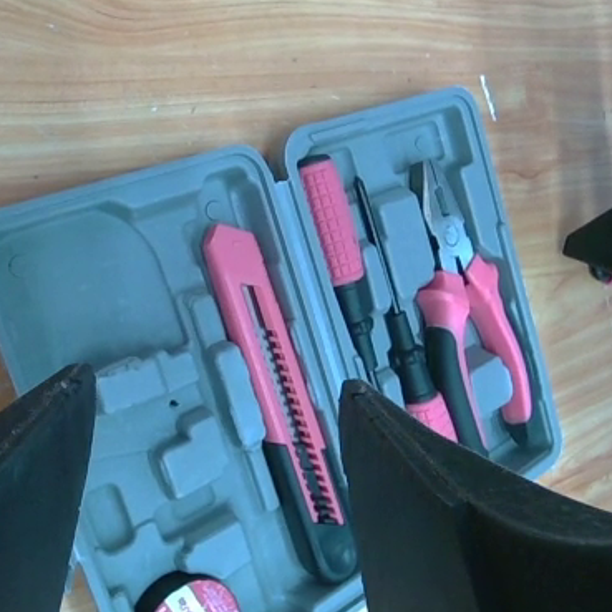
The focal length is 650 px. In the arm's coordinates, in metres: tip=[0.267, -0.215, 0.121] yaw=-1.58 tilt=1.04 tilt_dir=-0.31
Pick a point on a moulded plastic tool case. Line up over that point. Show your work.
Moulded plastic tool case: at (92, 274)
Where the gripper would land: (82, 376)
Error right in the picture: about 0.000 m
Error up in the picture: about 0.038 m
Picture right, in the arm's axes = (cos(yaw), sin(yaw)) = (cos(-1.58), sin(-1.58)) = (-0.009, -1.000)
Picture up, in the arm's axes = (-sin(yaw), cos(yaw)) = (1.000, -0.009)
Move = error right * picture right + error up * picture up = 0.000 * (-0.009, -1.000) + 0.038 * (1.000, -0.009) = (0.038, 0.000) m
New position = tip + move = (0.267, -0.215) + (0.038, 0.000) = (0.305, -0.215) m
Length of the move = sqrt(0.038^2 + 0.000^2) = 0.038 m
Lined up already (within 0.02 m)? 0.038 >= 0.02, so no
